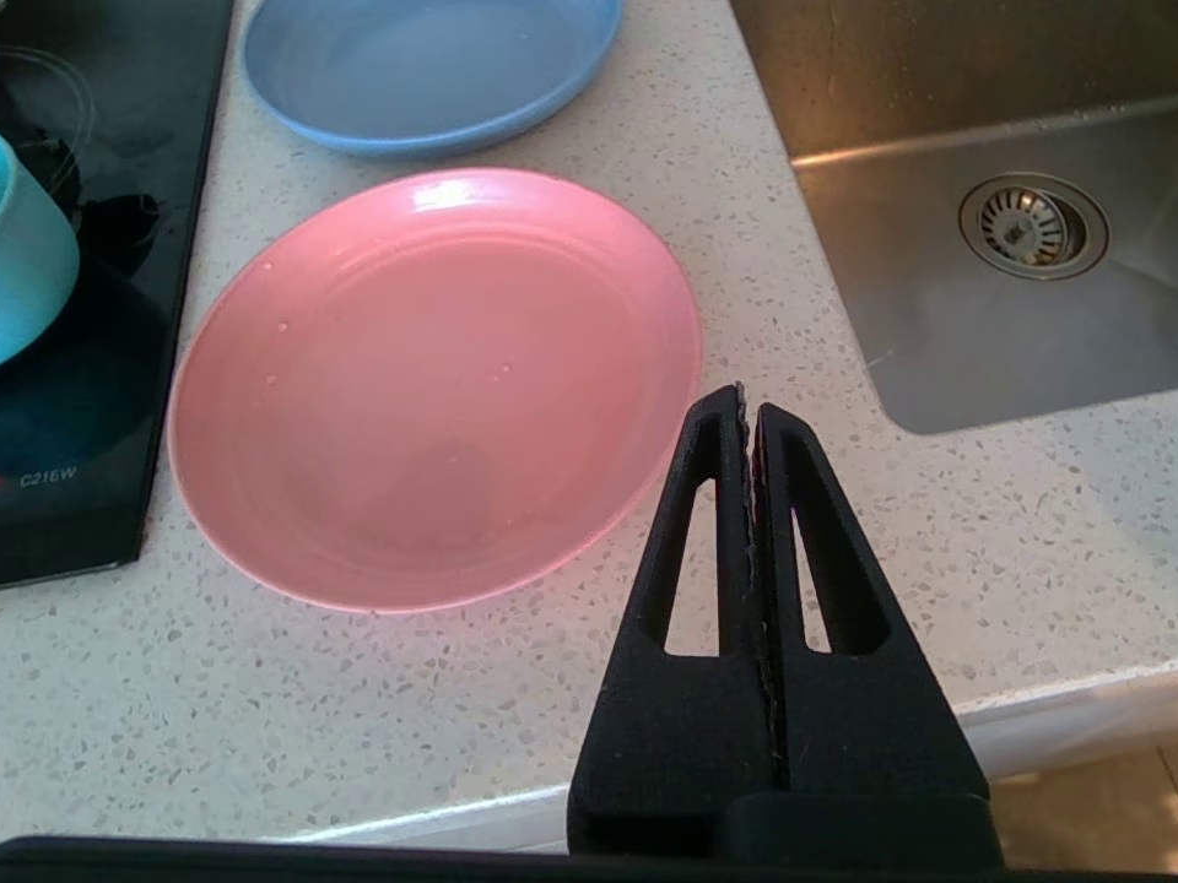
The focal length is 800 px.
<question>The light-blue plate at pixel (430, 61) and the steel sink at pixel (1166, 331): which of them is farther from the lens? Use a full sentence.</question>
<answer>Between the light-blue plate at pixel (430, 61) and the steel sink at pixel (1166, 331), the object deeper in the scene is the steel sink.</answer>
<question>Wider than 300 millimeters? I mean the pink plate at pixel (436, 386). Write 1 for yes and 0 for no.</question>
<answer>0</answer>
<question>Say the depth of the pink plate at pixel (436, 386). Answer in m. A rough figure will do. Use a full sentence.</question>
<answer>The camera is separated from the pink plate at pixel (436, 386) by 0.31 meters.</answer>
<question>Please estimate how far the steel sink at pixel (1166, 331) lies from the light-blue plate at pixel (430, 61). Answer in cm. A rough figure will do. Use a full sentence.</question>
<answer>The 3D distance between the steel sink at pixel (1166, 331) and the light-blue plate at pixel (430, 61) comes to 52 centimeters.</answer>
